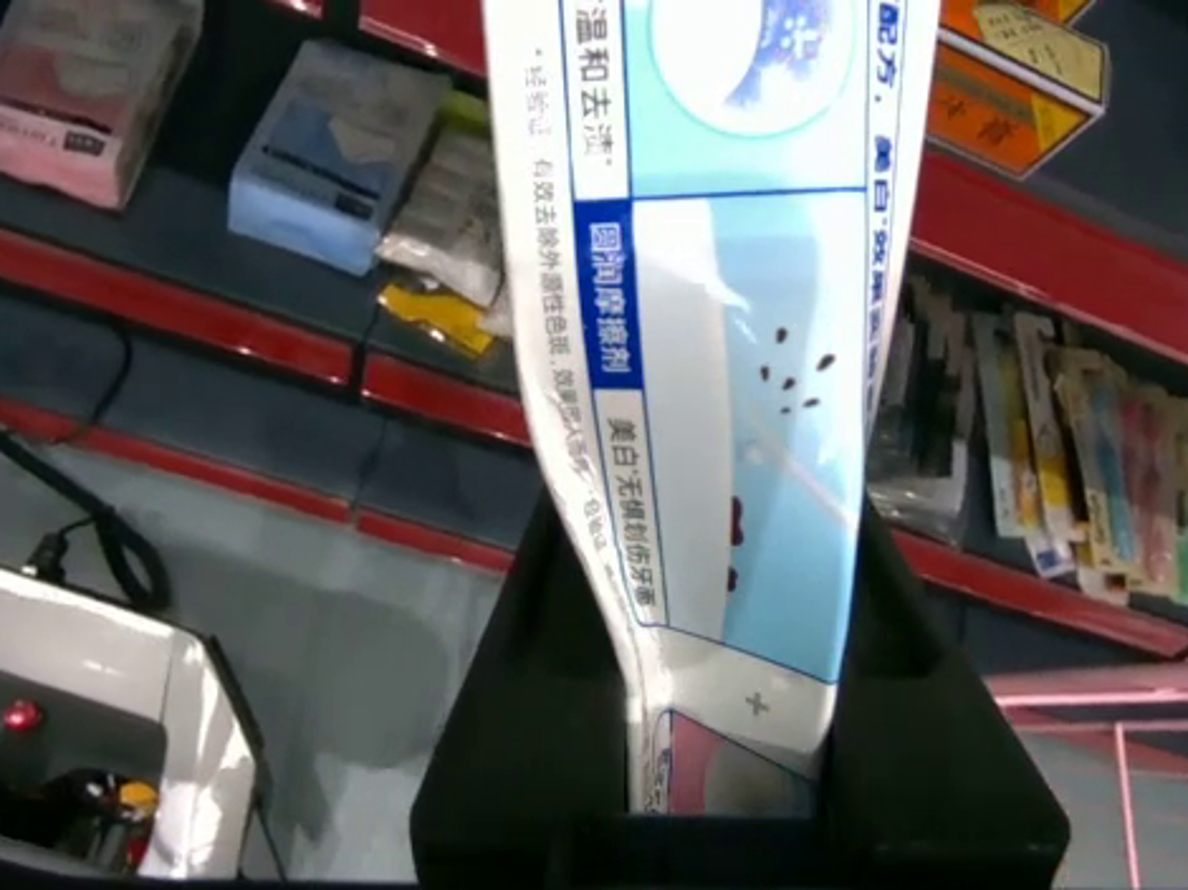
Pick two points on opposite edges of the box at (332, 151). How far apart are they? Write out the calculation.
Actual size ≈ 12.2 cm
Opposite edges: (263, 121), (405, 183)
Size in pixels = √((405 - 263)² + (183 - 121)²) = 155 px
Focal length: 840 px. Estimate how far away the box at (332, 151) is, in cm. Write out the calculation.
Distance = focal length × actual size / size in pixels = 840 × 12.2 / 155 = 66.1 cm
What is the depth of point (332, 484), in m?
1.073
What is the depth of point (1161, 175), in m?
0.381
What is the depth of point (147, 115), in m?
0.680
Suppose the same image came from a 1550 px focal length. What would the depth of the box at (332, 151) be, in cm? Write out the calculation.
Distance = focal length × actual size / size in pixels = 1550 × 12.2 / 155 = 122.0 cm
